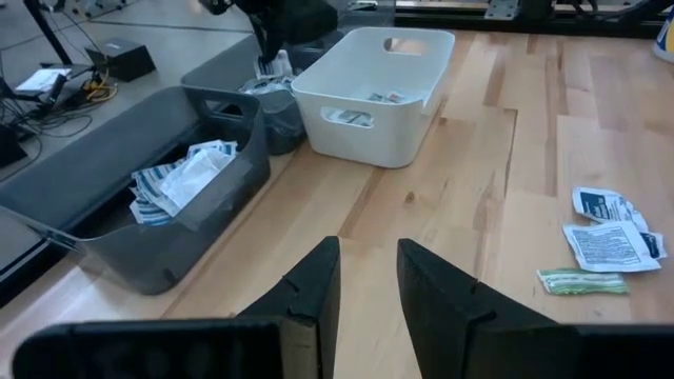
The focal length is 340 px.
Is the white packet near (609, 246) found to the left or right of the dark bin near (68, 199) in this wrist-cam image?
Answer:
right
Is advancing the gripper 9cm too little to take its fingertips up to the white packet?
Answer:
Yes.
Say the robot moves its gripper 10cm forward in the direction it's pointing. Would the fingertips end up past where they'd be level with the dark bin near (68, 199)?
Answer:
No.
